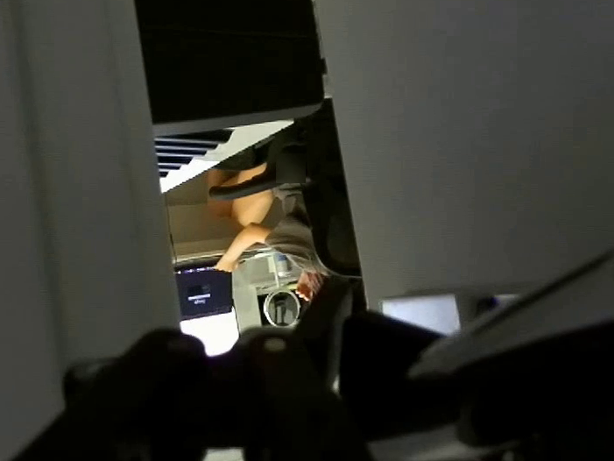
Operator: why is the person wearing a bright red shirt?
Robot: The shirt is grey, not red.
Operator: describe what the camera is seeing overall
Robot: The view looks through a gap between two large grey surfaces into a lit room, and it appears turned from upright. Someone with bare arms and legs is in the gap near a lit screen and a round ring-shaped object. Dark, blurry shapes fill the bottom of the frame.
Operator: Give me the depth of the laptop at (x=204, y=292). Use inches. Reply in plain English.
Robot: That's 110.0 inches.
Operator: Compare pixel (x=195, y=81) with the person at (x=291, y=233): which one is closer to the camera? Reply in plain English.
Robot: Pixel (x=195, y=81), by the look of it.
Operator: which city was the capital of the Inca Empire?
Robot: Cusco, in what is now Peru, was the capital of the Inca Empire.
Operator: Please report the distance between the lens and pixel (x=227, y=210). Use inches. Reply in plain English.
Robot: Close to 110.4 inches.
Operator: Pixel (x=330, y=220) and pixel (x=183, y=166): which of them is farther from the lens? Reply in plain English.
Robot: That would be pixel (x=330, y=220).
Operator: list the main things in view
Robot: grey panels, person, lit screen, round ring-shaped object, black and white striped item, dark blurry shapes
